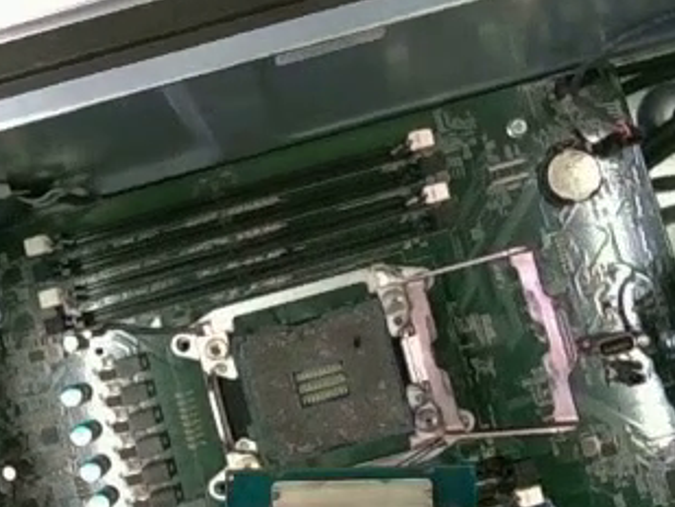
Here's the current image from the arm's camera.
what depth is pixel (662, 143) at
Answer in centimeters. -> Around 34.9 cm.
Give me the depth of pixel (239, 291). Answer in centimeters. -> Around 33.1 cm.
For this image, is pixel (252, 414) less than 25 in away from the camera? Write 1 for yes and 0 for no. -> 1
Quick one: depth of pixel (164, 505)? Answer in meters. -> Around 0.319 m.
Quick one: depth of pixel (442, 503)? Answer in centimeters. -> Around 16.2 cm.
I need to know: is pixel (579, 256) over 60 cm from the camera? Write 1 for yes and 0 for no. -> 0
